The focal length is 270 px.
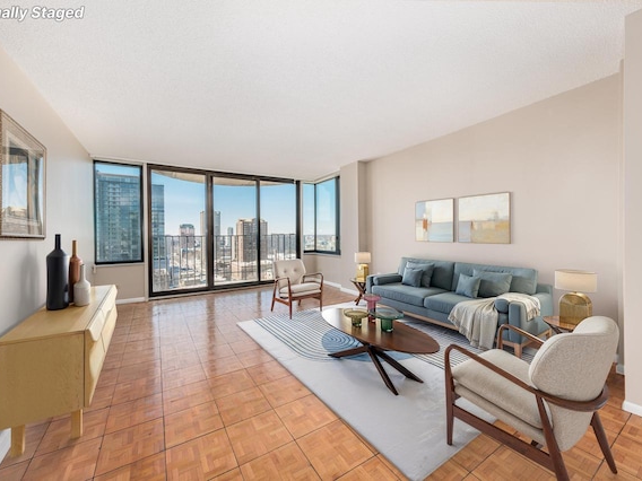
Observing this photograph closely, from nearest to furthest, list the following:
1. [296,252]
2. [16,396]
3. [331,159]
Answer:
[16,396]
[331,159]
[296,252]

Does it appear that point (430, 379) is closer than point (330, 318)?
Yes

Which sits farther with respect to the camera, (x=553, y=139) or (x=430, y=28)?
(x=553, y=139)

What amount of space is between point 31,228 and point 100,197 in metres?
3.42

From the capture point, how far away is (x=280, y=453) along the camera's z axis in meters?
1.63

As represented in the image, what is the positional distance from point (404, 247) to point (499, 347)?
2.75m

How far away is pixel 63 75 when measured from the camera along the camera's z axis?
2386 mm

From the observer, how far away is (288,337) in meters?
3.45

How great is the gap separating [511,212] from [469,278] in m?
1.03

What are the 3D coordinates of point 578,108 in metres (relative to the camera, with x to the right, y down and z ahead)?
(2.80, -1.44, 3.04)

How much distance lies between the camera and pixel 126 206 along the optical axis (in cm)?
521

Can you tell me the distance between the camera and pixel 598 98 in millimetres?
2896

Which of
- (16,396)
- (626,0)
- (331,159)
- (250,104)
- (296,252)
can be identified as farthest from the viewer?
(296,252)

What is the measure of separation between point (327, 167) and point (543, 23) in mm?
4399

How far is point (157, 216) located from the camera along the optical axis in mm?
5568

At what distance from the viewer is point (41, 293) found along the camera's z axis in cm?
237

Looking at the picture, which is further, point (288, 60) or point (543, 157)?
point (543, 157)

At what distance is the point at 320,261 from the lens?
7268mm

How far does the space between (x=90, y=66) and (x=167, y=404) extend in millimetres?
2926

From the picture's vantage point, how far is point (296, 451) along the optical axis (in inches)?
65.0

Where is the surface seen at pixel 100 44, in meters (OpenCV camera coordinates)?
(-1.71, -1.51, 2.04)

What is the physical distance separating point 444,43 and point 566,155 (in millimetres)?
2142

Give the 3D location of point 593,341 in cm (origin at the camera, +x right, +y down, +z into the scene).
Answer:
(124, 46, 127)
